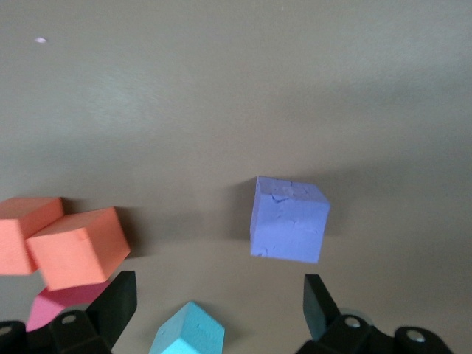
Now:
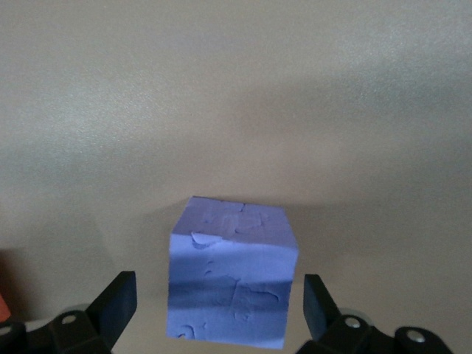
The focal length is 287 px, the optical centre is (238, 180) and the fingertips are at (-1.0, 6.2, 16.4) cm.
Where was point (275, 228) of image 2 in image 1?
[314, 194]
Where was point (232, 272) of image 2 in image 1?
[293, 216]
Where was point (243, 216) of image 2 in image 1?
[294, 188]
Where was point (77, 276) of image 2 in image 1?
[178, 227]
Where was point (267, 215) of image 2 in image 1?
[307, 188]
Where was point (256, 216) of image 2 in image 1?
[301, 188]
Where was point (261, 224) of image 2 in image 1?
[306, 192]
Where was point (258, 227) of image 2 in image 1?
[305, 193]
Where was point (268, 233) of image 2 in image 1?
[311, 196]
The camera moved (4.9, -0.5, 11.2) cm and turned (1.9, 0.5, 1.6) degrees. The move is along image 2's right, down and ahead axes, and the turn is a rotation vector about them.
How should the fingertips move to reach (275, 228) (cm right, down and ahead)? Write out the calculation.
Match in image 1: (314, 194)
Lens distortion: small
Corrected for the turn = (314, 194) rotated by (-1.9, -0.5, -1.6) degrees = (312, 201)
Disparity in x = 312 - 275 = 37 px
Pixels from centre = 312 - 238 = 74 px
Depth = (focal length · move right - pixels from centre · move ahead) / disparity = (287 · 4.9 - 74 · 11.2) / 37 = (1406.3 - 828.8) / 37 = 577.5 / 37 = 15.6 cm
Right of the camera = (x - centre x) · depth / focal length = (275 - 238) · 15.6 / 287 = 2.0 cm
Down from the camera = (y - centre y) · depth / focal length = (228 - 180) · 15.6 / 287 = 2.6 cm
From the fingertips = (right, down, depth) - fingertips = (2.0, 2.6, 15.6) - (-1.0, 6.2, 16.4) = (3.0, -3.6, -0.8) cm
Would the fingertips close on that exact spot? no
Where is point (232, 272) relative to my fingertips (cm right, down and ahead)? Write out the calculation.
Match in image 1: (293, 216)
Lens distortion: small
Corrected for the turn = (293, 216) rotated by (-1.9, -0.5, -1.6) degrees = (292, 224)
Disparity in x = 292 - 232 = 60 px
Pixels from centre = 292 - 238 = 54 px
Depth = (focal length · move right - pixels from centre · move ahead) / disparity = (287 · 4.9 - 54 · 11.2) / 60 = (1406.3 - 604.8) / 60 = 801.5 / 60 = 13.4 cm
Right of the camera = (x - centre x) · depth / focal length = (232 - 238) · 13.4 / 287 = -0.3 cm
Down from the camera = (y - centre y) · depth / focal length = (272 - 180) · 13.4 / 287 = 4.3 cm
From the fingertips = (right, down, depth) - fingertips = (-0.3, 4.3, 13.4) - (-1.0, 6.2, 16.4) = (0.7, -1.9, -3.0) cm
Would the fingertips close on that exact spot? no
